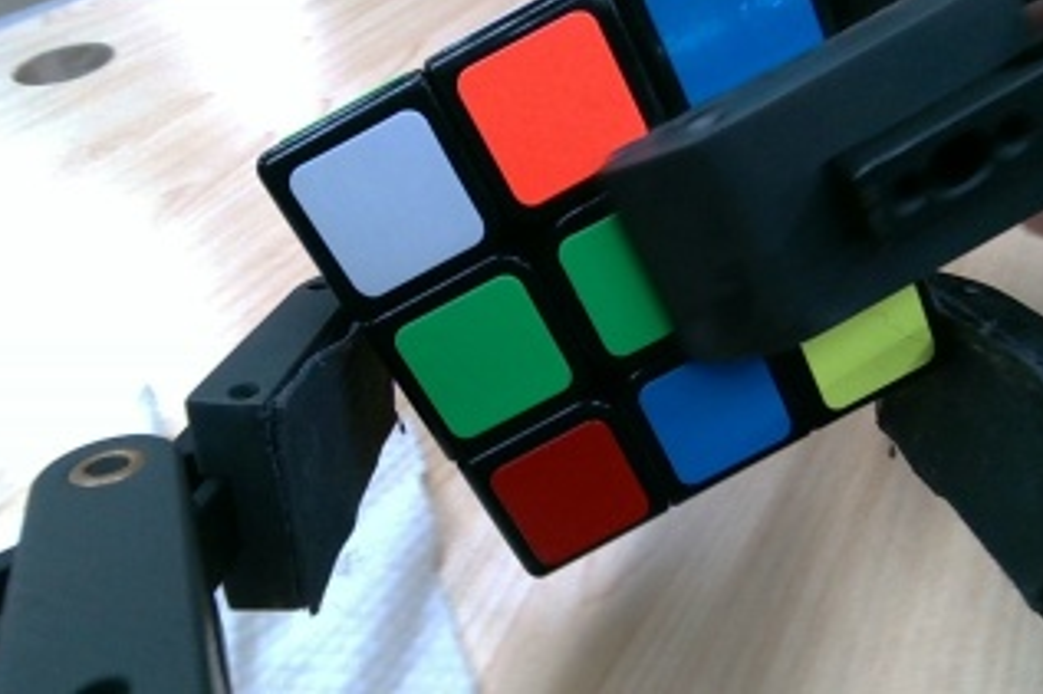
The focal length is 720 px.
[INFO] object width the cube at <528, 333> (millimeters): 16
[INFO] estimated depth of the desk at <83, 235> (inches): 10.4
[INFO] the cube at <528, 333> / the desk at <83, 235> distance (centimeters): 25.5
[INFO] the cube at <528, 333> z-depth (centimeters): 8.1
